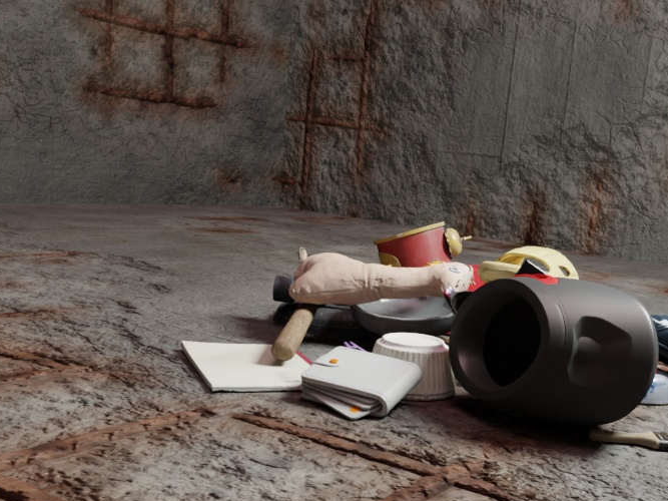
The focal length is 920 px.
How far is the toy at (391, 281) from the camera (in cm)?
133.6
